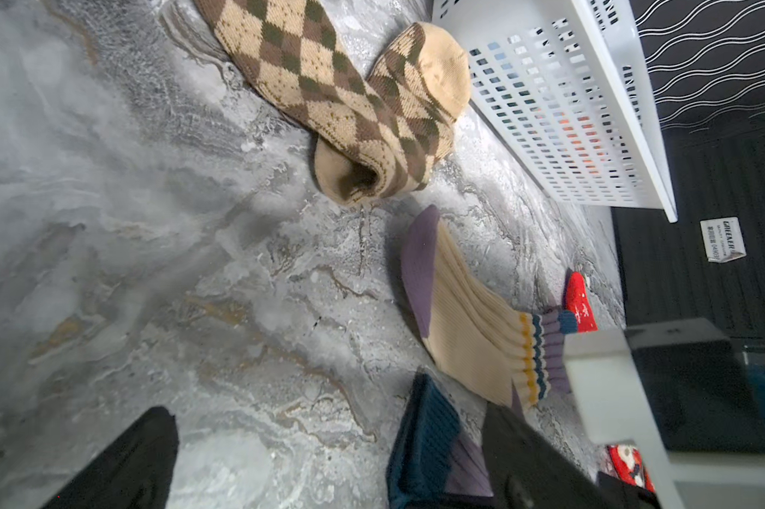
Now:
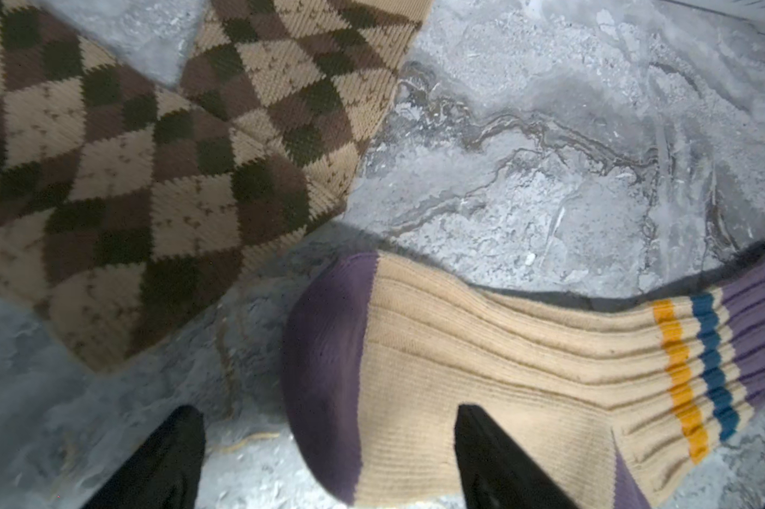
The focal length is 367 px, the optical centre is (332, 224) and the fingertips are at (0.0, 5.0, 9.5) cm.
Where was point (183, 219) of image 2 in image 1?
[390, 146]
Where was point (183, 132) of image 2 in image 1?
[381, 106]
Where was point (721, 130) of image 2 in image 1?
[539, 243]
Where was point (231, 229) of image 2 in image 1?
[404, 163]
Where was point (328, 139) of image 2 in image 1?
[431, 147]
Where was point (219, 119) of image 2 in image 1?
[391, 110]
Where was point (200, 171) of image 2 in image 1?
[391, 128]
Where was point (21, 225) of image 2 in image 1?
[336, 105]
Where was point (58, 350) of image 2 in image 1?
[292, 189]
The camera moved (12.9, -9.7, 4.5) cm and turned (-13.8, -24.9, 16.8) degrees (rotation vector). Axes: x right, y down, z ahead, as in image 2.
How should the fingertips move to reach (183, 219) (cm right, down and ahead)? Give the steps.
In image 1: (390, 146)
Lens distortion: small
With the camera's turn undone = (390, 146) rotated by (13.8, 24.9, -16.8) degrees = (542, -24)
Disparity in x = 542 - 183 = 359 px
Pixels from centre = 542 - 332 = 210 px
Depth = (focal length · move right - pixels from centre · move ahead) / disparity = (367 · 12.9 - 210 · 4.5) / 359 = (4734.3 - 945) / 359 = 3789.3 / 359 = 10.6 cm
Right of the camera = (x - centre x) · depth / focal length = (183 - 332) · 10.6 / 367 = -4.3 cm
Down from the camera = (y - centre y) · depth / focal length = (219 - 224) · 10.6 / 367 = -0.1 cm
From the fingertips = (right, down, depth) - fingertips = (-4.3, -0.1, 10.6) - (0.0, 5.0, 9.5) = (-4.3, -5.1, 1.1) cm
Is that point where the fingertips would close? no
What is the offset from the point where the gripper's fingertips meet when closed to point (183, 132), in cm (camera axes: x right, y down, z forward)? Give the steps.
In image 1: (381, 106)
Lens distortion: small
With the camera's turn undone = (381, 106) rotated by (13.8, 24.9, -16.8) degrees = (517, -72)
Disparity in x = 517 - 183 = 334 px
Pixels from centre = 517 - 332 = 185 px
Depth = (focal length · move right - pixels from centre · move ahead) / disparity = (367 · 12.9 - 185 · 4.5) / 334 = (4734.3 - 832.5) / 334 = 3901.8 / 334 = 11.7 cm
Right of the camera ≈ -4.8 cm
Down from the camera ≈ -2.7 cm
From the fingertips = (right, down, depth) - fingertips = (-4.8, -2.7, 11.7) - (0.0, 5.0, 9.5) = (-4.8, -7.7, 2.2) cm
Is that point where the fingertips would close? no
